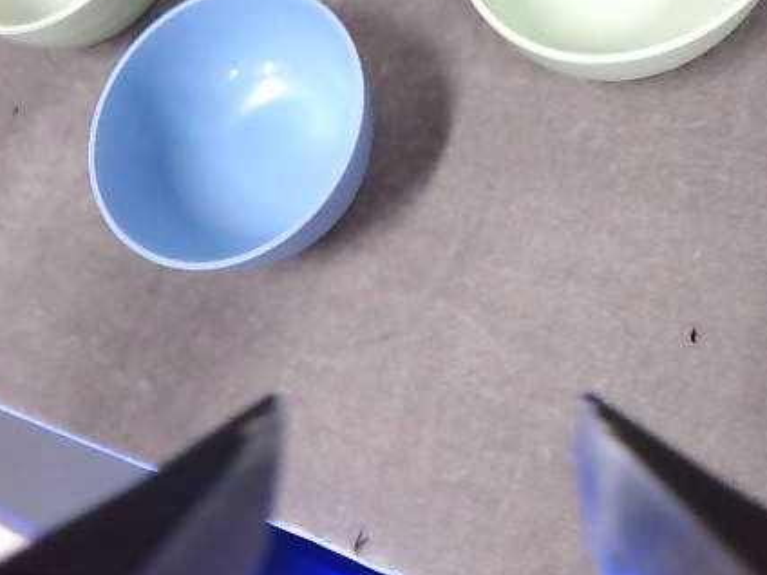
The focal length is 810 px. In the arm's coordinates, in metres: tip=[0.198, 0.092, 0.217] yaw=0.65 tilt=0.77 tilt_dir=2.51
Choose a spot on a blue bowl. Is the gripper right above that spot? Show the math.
Blue bowl: pixel (232, 125)
Going straight down, the gripper lands at: (570, 502)
Error right in the picture ~ -0.164 m
Error up in the picture ~ 0.190 m
Picture right, in the arm's axes = (cos(yaw), sin(yaw)) = (cos(0.65), sin(0.65)) = (0.796, 0.605)
Picture up, in the arm's axes = (-sin(yaw), cos(yaw)) = (-0.605, 0.796)
Move = error right * picture right + error up * picture up = -0.164 * (0.796, 0.605) + 0.190 * (-0.605, 0.796) = (-0.245, 0.052) m
New position = tip + move = (0.198, 0.092) + (-0.245, 0.052) = (-0.047, 0.144) m
Distance to move = sqrt((-0.245)**2 + 0.052**2) = 0.250 m
Lined up (within 0.02 m)? 0.250 >= 0.02, so no
